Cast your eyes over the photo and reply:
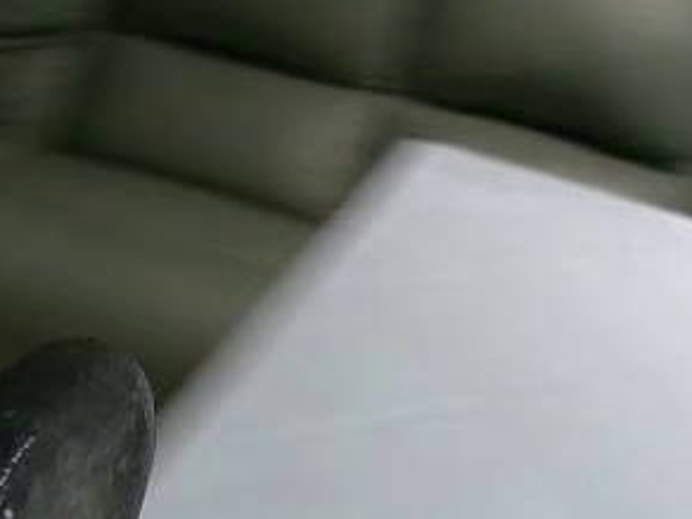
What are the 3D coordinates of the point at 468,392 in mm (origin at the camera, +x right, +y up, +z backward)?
(52, -56, -401)

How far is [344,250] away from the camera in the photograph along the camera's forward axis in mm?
534

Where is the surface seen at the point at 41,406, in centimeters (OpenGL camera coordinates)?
(-2.5, -1.2, -8.1)

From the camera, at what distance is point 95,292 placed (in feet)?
3.327

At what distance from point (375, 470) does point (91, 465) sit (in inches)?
9.91

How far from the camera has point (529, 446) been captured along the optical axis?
36.8 cm

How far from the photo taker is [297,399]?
1.182 feet

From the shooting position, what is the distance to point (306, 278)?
477mm

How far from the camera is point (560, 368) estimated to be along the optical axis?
1.477ft

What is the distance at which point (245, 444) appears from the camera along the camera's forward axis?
1.060ft

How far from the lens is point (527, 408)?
0.400 m

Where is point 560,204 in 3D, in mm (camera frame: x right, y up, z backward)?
(167, 41, -741)

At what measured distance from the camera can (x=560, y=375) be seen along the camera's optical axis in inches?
17.36
